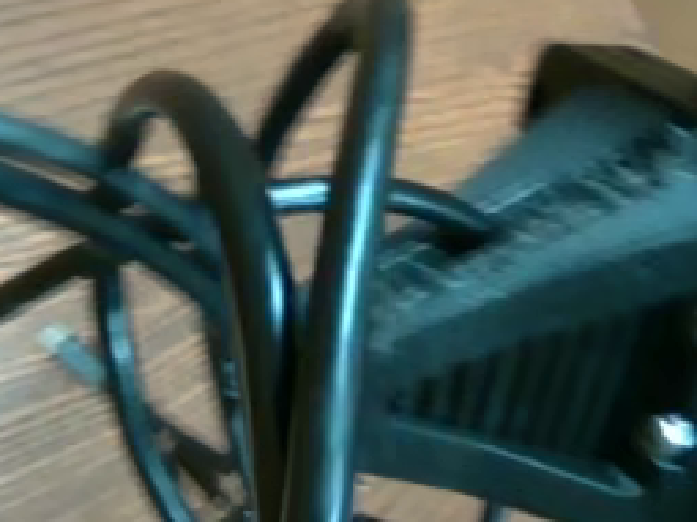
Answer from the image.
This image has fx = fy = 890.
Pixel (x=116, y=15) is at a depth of 449 mm.
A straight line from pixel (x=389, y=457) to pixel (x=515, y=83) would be 580 mm long.
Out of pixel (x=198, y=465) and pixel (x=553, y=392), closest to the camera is pixel (x=553, y=392).
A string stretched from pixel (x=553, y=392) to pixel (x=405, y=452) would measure 23 mm.
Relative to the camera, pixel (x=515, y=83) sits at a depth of 669 mm.
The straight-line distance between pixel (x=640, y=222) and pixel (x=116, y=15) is 384 mm.
